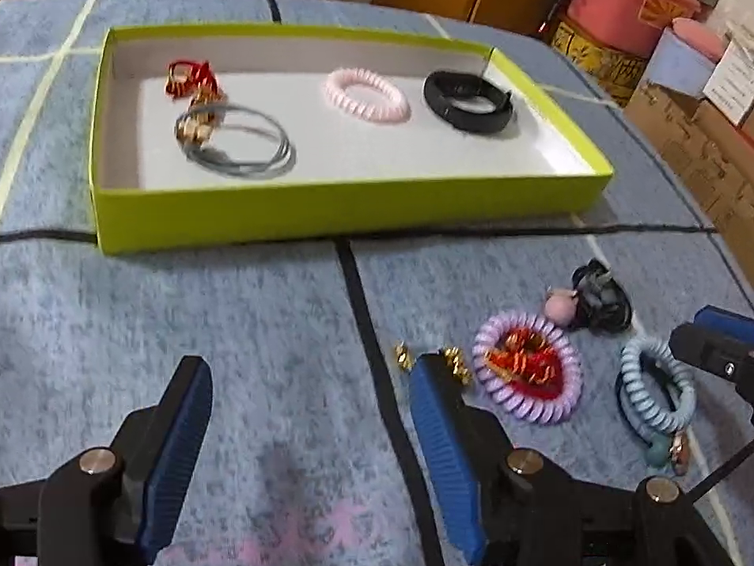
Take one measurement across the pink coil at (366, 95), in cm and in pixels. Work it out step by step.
Real span ≈ 5.7 cm
Opposite edges: (327, 77), (410, 116)
Span in the image = √((410 − 327)² + (116 − 77)²) = 92 px
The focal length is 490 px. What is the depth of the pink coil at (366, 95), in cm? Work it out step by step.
Depth = focal length × real span / span in the image = 490 × 5.7 / 92 = 30.4 cm
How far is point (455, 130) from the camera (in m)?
0.295
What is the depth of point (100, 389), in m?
0.148
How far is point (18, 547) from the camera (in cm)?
6.1
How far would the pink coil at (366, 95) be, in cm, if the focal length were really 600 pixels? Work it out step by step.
Depth = focal length × real span / span in the image = 600 × 5.7 / 92 = 37.2 cm
